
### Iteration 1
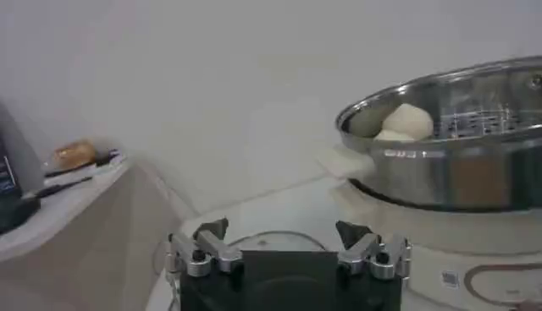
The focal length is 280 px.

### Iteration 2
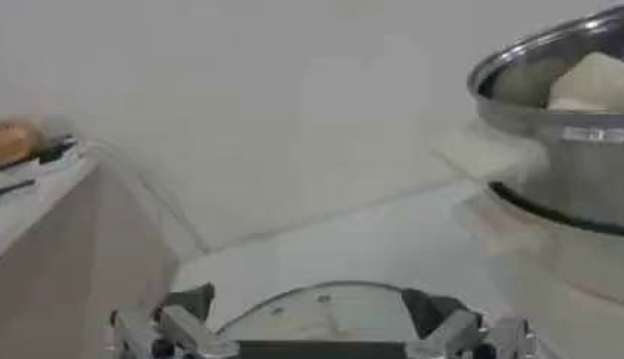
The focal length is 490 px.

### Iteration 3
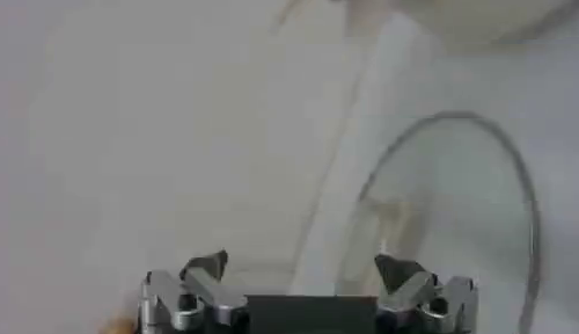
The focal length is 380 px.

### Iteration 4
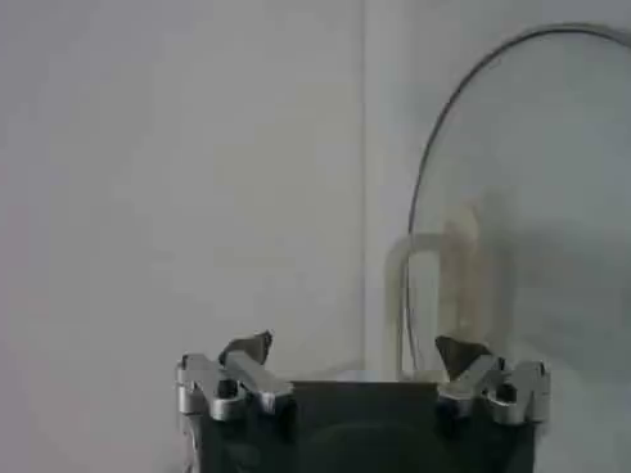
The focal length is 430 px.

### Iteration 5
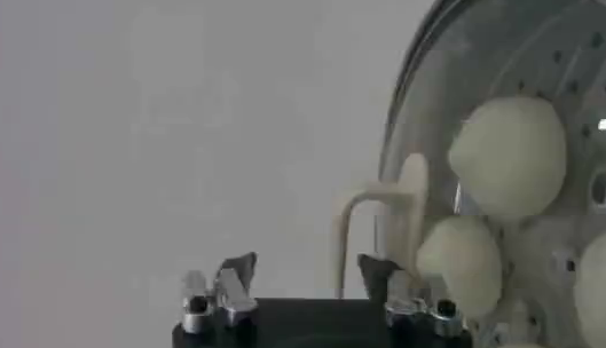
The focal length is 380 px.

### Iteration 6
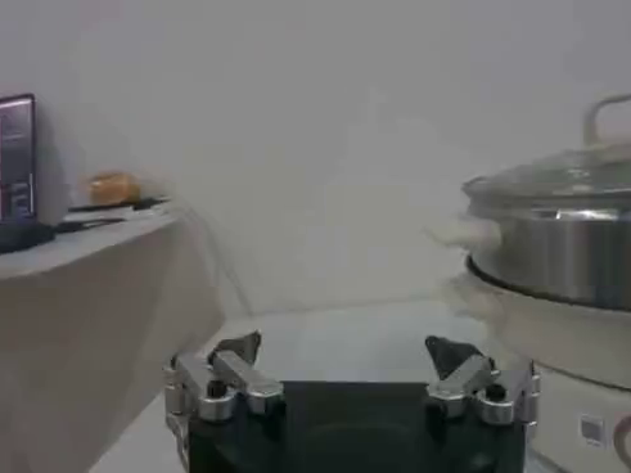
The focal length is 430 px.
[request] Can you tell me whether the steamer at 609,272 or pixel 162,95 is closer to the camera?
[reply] the steamer at 609,272
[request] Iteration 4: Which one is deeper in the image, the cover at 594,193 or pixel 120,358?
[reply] pixel 120,358
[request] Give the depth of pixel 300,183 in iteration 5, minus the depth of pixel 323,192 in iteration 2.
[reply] -181 millimeters
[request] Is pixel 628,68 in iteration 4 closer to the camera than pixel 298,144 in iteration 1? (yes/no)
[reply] yes
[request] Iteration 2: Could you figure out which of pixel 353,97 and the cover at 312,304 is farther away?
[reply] pixel 353,97
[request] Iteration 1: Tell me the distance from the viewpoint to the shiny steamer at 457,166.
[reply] approximately 243 millimeters
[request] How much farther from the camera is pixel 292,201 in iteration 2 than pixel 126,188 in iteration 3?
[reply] 107 millimeters
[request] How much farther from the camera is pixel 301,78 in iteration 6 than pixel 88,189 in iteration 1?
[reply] 161 millimeters
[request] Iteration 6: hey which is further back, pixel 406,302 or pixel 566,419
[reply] pixel 406,302
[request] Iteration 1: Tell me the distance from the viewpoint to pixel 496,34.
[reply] approximately 637 millimeters
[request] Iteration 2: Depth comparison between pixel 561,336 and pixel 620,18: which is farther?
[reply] pixel 620,18
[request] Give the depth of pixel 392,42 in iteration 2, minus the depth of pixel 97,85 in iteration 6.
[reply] -123 millimeters
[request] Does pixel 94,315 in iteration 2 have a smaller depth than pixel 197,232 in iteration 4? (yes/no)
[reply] no
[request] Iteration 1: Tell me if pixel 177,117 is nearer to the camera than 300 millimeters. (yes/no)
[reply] no
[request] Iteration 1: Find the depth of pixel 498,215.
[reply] approximately 246 millimeters
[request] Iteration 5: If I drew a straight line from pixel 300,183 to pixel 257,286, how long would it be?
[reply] approximately 161 millimeters
